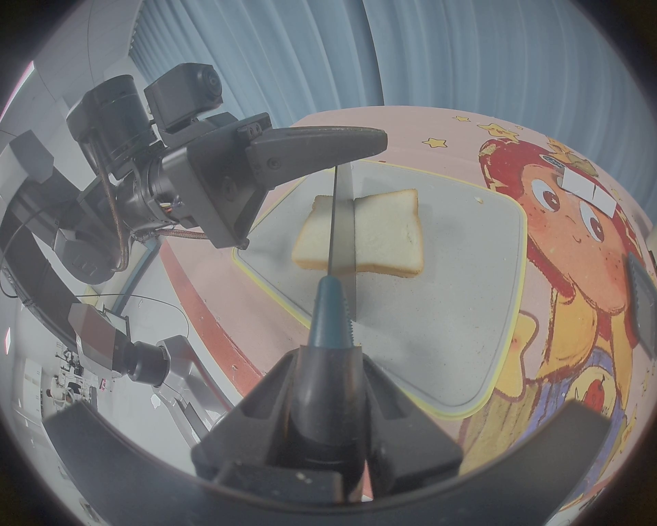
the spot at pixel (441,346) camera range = 8.9 cm.
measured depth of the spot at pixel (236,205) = 7.6 cm.
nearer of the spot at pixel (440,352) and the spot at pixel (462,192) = The spot at pixel (440,352).
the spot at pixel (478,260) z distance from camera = 10.6 cm.
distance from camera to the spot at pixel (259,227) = 19.5 cm.
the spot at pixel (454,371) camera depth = 7.9 cm.
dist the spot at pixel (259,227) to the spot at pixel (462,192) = 21.8 cm.
